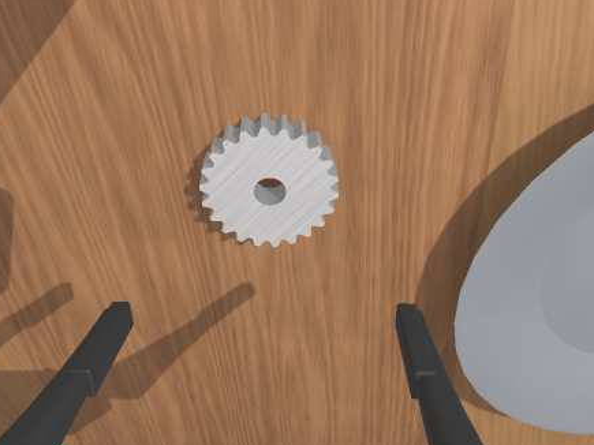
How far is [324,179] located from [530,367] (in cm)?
17.2

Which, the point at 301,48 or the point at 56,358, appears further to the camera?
the point at 56,358

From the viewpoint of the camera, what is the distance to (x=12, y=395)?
29.2cm

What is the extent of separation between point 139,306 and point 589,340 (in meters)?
0.243

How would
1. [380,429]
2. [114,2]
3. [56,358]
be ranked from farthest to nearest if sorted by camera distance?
[380,429], [56,358], [114,2]

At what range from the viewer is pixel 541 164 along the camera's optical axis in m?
0.218

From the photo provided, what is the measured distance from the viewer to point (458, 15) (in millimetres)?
181

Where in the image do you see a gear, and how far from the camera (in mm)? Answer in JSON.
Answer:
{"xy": [269, 159], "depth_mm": 196}

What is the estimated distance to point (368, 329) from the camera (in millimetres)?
273

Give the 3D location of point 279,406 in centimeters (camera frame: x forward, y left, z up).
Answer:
(30.8, 1.0, -11.0)

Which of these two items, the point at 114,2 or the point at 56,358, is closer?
the point at 114,2

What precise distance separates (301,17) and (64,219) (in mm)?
133

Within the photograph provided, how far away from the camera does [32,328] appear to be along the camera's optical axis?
0.262 metres

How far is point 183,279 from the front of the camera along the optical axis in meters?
0.247

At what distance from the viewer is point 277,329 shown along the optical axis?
0.270m

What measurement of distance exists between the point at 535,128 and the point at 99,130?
17.7cm

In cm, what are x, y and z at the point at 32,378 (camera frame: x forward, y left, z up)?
(28.5, 14.5, -8.6)

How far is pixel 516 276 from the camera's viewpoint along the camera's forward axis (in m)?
0.241
